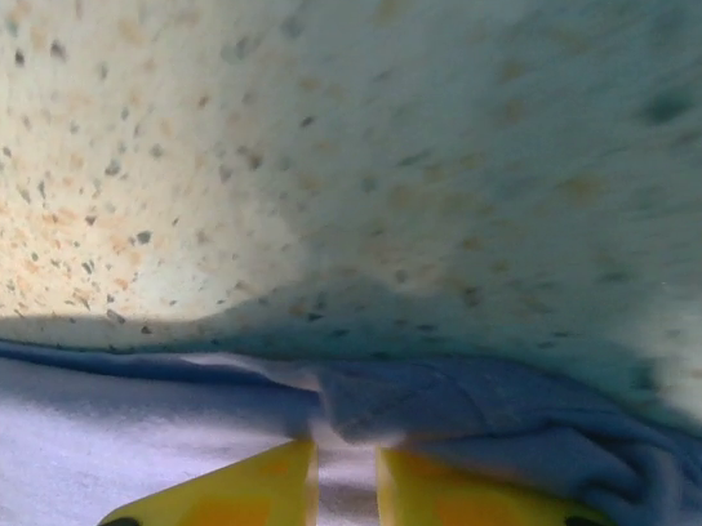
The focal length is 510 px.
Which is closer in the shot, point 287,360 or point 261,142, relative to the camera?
point 261,142

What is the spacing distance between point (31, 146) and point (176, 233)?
0.097 ft

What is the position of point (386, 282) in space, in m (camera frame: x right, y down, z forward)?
(0.005, 0.003, 0.074)

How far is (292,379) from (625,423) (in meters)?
0.05

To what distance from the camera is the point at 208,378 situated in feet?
0.34

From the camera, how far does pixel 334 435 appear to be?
0.292ft

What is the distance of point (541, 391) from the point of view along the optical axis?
7.0cm

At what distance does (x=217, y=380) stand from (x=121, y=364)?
27 mm

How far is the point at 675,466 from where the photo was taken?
6.9 centimetres

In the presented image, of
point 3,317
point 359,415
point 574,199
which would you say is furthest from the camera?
point 3,317

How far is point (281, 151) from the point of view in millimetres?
68

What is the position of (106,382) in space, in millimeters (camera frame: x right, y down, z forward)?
(-58, 28, 118)

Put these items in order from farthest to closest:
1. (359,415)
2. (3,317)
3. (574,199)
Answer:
1. (3,317)
2. (359,415)
3. (574,199)

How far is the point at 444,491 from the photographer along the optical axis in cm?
7.0

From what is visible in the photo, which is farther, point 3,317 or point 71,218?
point 3,317

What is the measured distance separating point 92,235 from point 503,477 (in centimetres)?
8.2

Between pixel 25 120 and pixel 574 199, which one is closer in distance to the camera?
pixel 574 199

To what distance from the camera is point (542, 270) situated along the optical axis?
63mm

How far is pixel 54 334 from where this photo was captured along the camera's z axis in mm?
122

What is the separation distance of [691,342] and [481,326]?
0.03 m

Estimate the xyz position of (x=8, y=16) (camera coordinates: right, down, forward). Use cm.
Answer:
(-4.9, -3.5, 7.1)

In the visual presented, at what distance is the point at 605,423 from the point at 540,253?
0.03m

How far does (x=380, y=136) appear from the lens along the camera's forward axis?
0.06 metres
